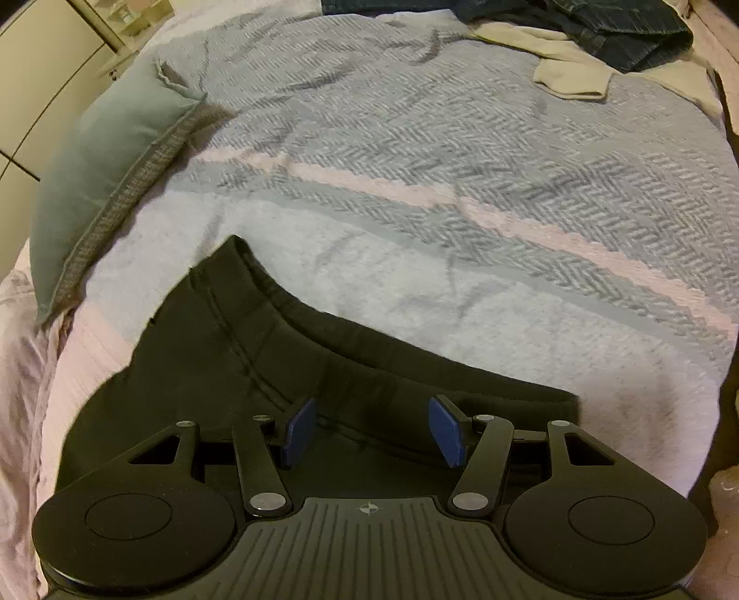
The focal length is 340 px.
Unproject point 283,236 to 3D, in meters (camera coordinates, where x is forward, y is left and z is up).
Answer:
(0.266, 0.072, 0.068)

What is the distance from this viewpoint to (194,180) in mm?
324

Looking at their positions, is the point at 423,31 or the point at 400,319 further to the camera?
the point at 423,31

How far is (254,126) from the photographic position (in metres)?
0.321

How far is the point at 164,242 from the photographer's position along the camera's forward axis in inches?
12.14

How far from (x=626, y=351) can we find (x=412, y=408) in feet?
0.477

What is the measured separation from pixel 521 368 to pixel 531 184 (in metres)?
0.140

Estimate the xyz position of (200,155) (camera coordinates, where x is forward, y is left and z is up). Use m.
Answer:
(0.335, 0.202, 0.194)

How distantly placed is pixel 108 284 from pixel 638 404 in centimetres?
52.0

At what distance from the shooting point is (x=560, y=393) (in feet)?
0.545

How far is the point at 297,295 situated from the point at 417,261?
90mm

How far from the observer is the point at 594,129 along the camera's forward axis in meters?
0.228

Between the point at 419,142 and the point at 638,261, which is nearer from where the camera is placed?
the point at 638,261

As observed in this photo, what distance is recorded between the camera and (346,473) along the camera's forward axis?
0.198 metres

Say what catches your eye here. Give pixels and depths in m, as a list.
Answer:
- cream garment (573,79): 0.248 m
- grey-blue herringbone blanket (462,161): 0.248 m
- black trousers (208,370): 0.247 m
- grey-green pillow (116,174): 0.295 m

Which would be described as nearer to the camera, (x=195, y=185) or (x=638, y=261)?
(x=638, y=261)

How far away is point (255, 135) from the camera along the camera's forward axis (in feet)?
1.035

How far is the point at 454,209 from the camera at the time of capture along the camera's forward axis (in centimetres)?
23.9
